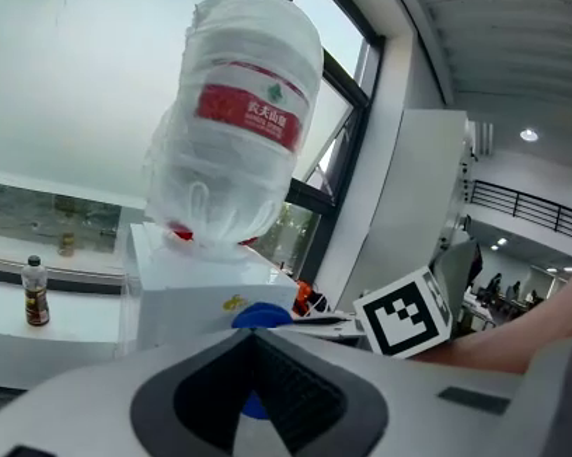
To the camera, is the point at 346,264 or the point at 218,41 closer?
the point at 218,41

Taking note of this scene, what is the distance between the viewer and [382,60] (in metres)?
1.384

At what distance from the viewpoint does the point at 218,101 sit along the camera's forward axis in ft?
0.877

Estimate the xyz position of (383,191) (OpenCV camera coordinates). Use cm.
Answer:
(63.0, -23.6, 132.4)

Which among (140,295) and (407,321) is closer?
(407,321)

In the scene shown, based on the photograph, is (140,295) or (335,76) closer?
(140,295)

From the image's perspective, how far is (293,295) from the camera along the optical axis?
0.420 m

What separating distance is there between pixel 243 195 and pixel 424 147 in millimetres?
1322

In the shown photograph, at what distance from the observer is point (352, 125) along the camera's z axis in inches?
57.77

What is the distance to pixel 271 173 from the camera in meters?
0.336

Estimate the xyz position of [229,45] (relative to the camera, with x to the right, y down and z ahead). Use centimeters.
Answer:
(-7.6, -27.7, 25.1)

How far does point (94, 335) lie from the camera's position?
0.493 meters

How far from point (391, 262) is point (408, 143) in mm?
750

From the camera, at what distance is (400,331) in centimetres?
16.6

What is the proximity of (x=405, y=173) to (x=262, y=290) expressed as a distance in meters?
1.263

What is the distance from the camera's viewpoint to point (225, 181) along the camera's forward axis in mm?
296

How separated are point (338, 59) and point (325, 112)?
0.424 metres

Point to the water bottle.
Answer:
(227, 38)
